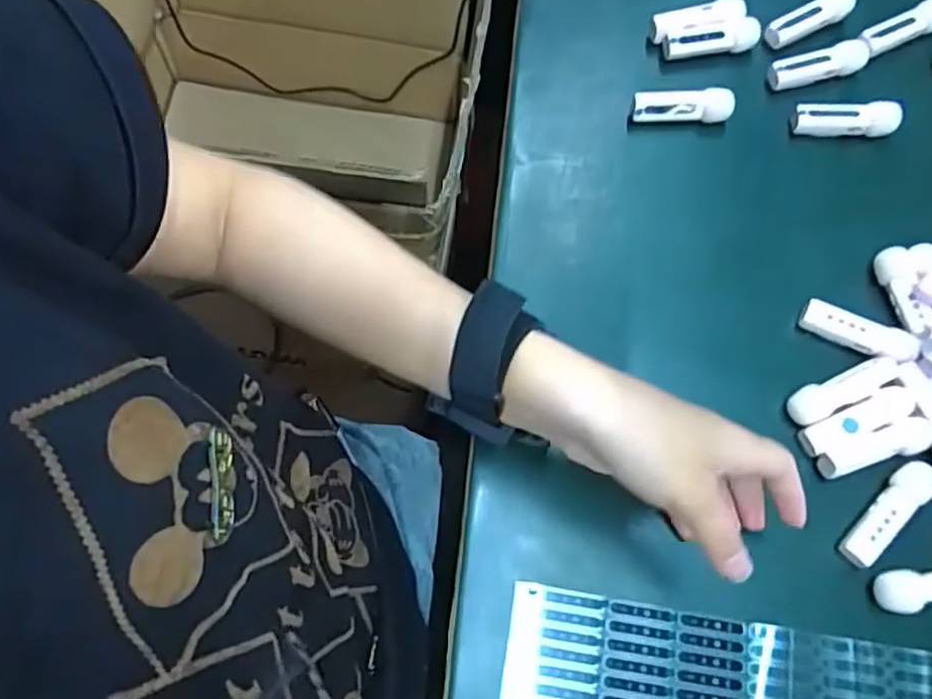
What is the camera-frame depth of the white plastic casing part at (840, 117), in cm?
43.5
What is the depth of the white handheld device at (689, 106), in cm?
43.7
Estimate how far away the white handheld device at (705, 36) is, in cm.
45.2
